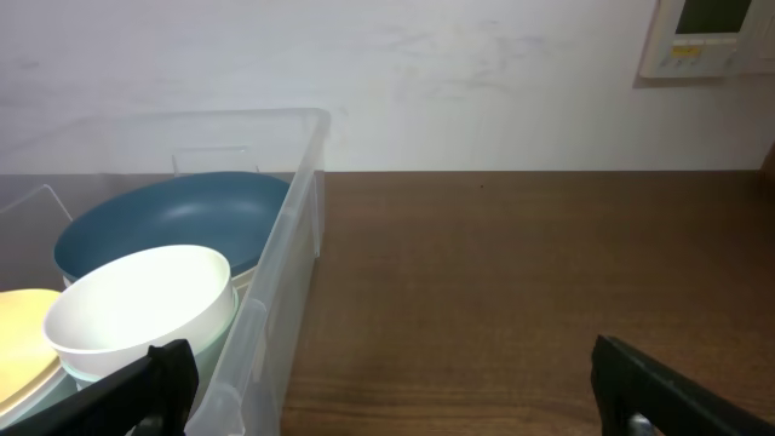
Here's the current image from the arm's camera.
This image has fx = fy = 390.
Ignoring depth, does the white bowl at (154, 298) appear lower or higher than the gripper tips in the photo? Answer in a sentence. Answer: In the photo, the white bowl at (154, 298) appears higher than the gripper tips.
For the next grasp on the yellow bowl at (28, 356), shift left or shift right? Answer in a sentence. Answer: To bring the tool in line with the yellow bowl at (28, 356), nudge it left.
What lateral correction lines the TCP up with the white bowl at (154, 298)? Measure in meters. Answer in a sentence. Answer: The lateral move that lines the hand up with the white bowl at (154, 298) is 0.12 meters left.
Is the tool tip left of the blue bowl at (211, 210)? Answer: nope
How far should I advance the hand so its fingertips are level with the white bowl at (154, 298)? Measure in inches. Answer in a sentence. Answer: To be level with the white bowl at (154, 298), the gripper must still advance 4 inches.
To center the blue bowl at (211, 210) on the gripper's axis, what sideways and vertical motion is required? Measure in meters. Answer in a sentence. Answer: The sideways and vertical offset from the gripper's axis to the blue bowl at (211, 210) is 0.19 meters left and 0.10 meters down.
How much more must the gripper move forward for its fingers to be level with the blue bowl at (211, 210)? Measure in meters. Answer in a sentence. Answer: Moving straight along its axis, the tool tip reaches the level of the blue bowl at (211, 210) after 0.32 meters.
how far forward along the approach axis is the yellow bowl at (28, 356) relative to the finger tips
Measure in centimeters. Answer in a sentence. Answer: The approach-axis offset between the TCP and the yellow bowl at (28, 356) is 10 centimeters.
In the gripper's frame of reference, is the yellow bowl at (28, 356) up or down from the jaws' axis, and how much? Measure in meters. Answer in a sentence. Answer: In the gripper's own frame, the vertical correction needed to align with the yellow bowl at (28, 356) is 0.10 meters down.
